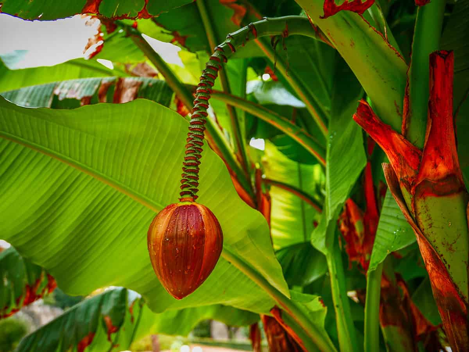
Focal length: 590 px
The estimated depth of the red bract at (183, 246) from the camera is 45.9 in.
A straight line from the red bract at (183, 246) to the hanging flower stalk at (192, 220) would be 2.2 in long.
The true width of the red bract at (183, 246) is 5.8 in.
